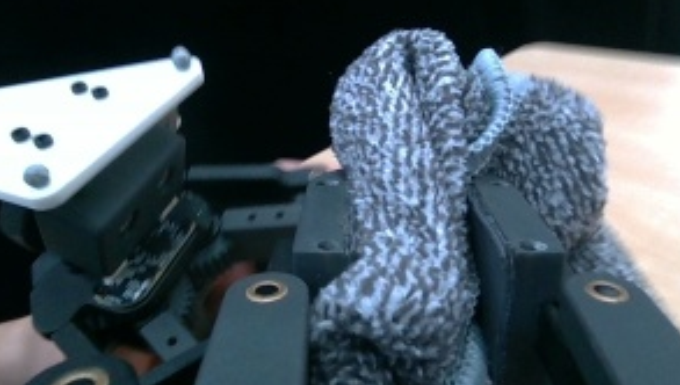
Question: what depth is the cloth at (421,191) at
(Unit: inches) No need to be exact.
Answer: 3in

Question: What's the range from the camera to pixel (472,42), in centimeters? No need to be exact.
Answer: 136cm

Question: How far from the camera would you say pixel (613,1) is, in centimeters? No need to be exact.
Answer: 127cm

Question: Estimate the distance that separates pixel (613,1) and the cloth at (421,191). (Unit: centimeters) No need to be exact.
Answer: 147cm

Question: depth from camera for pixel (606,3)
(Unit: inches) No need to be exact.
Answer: 50in

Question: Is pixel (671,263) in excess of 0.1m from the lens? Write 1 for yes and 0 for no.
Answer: 1

